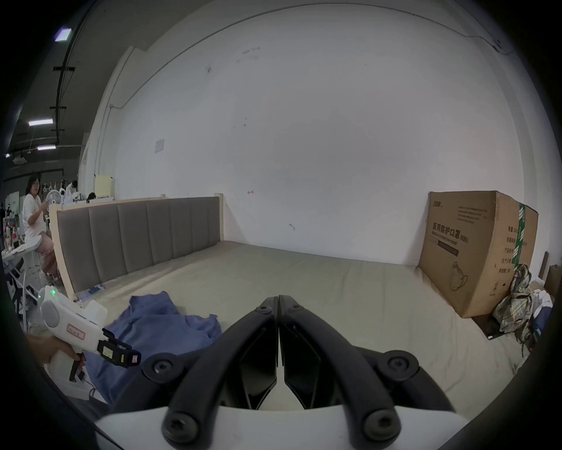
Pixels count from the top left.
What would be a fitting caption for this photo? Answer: A robot gripper faces a bed with a crumpled blue cloth on it in a white-walled room.
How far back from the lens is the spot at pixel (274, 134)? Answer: around 107.5 cm
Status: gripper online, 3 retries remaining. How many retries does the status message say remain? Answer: 3 retries
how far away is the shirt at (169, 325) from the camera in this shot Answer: around 34.8 cm
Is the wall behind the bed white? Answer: Yes, it is white.
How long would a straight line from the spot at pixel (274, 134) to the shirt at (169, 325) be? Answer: around 121.3 cm
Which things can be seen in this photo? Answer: A black gripper, a bed with a grey padded headboard, a blue cloth, a cardboard box, a white handheld device and a person in the background.
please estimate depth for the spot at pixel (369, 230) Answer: around 95.8 cm
